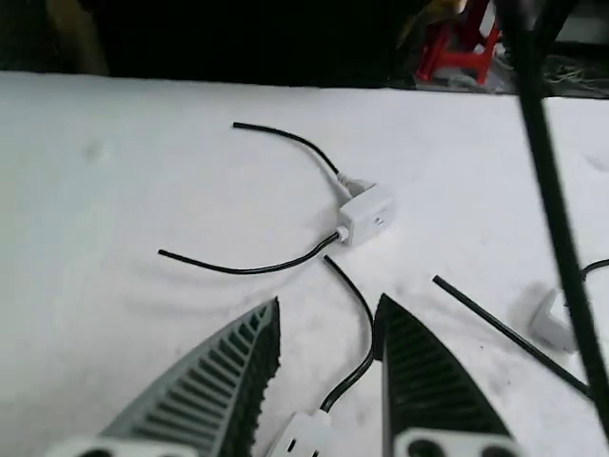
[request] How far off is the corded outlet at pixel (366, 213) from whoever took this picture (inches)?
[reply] roughly 12.4 in
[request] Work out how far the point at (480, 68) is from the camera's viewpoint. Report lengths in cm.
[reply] roughly 189.7 cm
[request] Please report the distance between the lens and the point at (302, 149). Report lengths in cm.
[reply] roughly 39.2 cm
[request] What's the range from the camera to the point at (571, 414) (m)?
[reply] roughly 0.249 m
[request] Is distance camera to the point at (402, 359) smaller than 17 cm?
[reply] yes
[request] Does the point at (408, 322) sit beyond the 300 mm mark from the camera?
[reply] no
